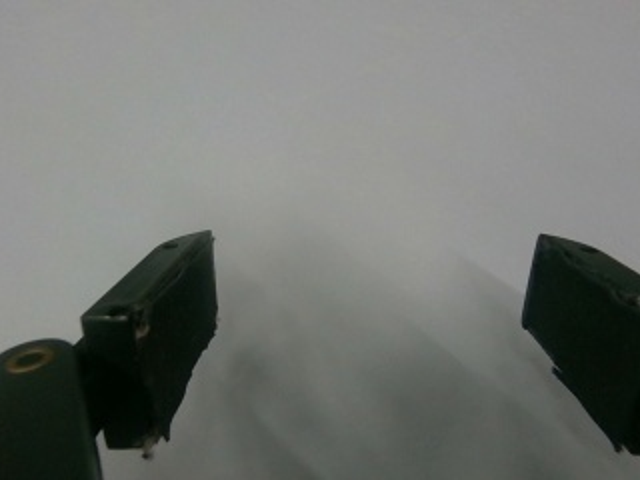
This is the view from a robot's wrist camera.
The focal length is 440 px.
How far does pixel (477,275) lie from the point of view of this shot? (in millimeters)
I'd estimate 151 mm.
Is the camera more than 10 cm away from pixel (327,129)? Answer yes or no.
yes
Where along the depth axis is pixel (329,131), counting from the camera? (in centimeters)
I'd estimate 18.7 cm.
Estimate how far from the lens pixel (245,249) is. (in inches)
That's 5.9 in.
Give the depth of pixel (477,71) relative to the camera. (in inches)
Around 8.8 in.
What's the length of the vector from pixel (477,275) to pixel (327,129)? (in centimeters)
About 8.8 cm, straight-line.
